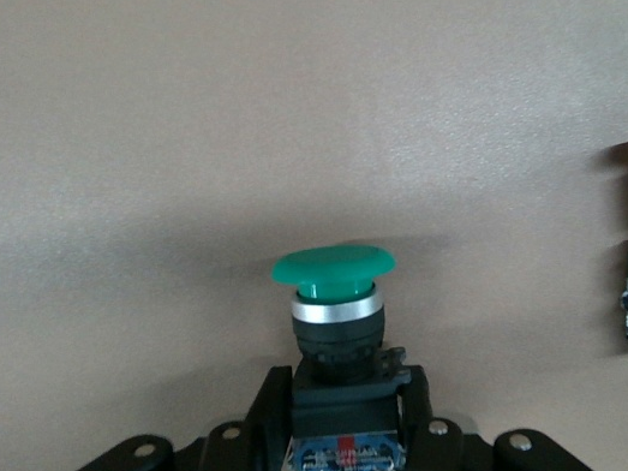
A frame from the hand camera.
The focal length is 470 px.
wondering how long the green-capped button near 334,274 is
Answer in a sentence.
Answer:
At its longest, the green-capped button near 334,274 measures roughly 1.3 in.
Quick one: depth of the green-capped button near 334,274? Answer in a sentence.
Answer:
Relative to the camera, the green-capped button near 334,274 sits at a depth of 5.3 in.
